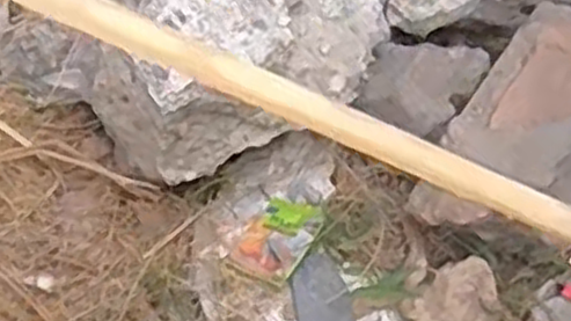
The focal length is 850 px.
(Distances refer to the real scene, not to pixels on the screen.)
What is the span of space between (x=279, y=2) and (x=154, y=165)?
0.208m

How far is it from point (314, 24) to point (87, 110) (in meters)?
0.287

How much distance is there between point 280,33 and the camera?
836 mm

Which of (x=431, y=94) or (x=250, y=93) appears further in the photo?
(x=431, y=94)

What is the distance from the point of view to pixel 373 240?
90.5 centimetres

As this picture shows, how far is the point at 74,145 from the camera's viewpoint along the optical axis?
37.97 inches

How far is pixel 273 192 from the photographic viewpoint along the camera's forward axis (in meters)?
0.964

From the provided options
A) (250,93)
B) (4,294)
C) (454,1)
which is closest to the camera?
(250,93)

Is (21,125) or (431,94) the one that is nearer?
(431,94)

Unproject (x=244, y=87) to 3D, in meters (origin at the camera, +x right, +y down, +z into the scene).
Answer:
(-0.022, -0.040, 0.465)

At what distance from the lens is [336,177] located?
3.212 ft

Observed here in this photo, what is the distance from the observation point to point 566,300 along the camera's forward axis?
879mm

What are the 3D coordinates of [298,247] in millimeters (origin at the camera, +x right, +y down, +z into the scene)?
(13, 91, 901)

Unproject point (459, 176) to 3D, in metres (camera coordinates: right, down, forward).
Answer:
(0.101, 0.009, 0.507)

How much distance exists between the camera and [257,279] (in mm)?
890

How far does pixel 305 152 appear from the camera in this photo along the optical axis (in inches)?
38.53

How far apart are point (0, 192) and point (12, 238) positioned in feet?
0.164

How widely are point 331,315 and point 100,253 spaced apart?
25.2cm

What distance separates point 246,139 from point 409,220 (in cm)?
20.1

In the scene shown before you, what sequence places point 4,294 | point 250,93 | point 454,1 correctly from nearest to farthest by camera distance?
point 250,93
point 4,294
point 454,1

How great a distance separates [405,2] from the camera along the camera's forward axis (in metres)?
0.988

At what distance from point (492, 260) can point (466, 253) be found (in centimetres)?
4.1
